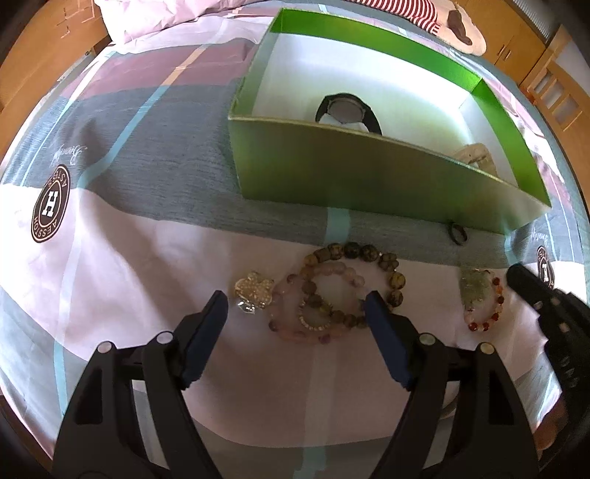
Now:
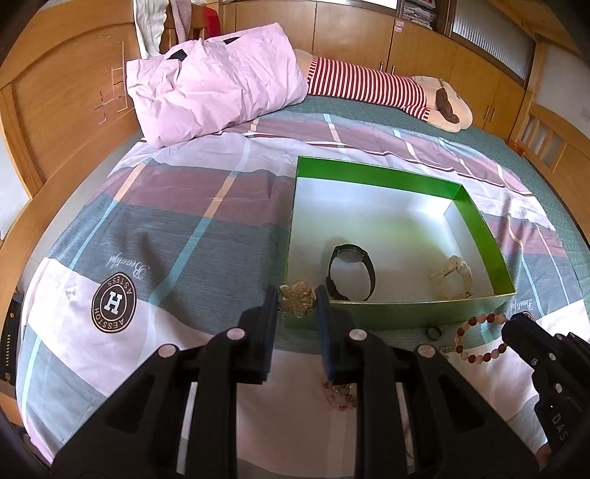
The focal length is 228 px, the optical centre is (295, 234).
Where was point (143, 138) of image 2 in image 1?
[111, 42]
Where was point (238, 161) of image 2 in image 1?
[212, 36]
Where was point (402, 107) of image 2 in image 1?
[409, 17]
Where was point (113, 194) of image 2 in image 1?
[69, 94]
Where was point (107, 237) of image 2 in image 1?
[56, 136]
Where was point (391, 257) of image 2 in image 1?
[400, 128]
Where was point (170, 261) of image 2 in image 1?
[113, 137]
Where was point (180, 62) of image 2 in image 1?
out of view
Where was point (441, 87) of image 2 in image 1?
[455, 9]
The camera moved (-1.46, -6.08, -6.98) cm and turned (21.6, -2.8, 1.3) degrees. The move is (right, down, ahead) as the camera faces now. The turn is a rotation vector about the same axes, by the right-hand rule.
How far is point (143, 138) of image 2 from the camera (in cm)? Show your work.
In image 1: (111, 42)
Lens distortion: too large to triangulate
Estimated depth ≈ 49.7 cm
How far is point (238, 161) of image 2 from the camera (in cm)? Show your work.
In image 1: (212, 36)
Lens distortion: too large to triangulate
Estimated depth ≈ 41.0 cm
